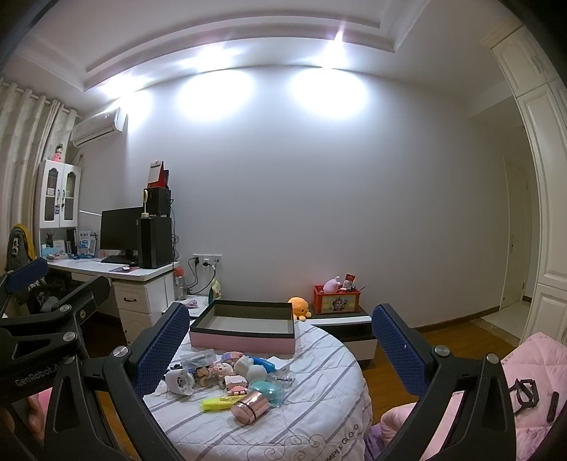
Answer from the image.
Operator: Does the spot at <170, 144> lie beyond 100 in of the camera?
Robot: Nope
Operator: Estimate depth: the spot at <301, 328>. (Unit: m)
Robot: 0.65 m
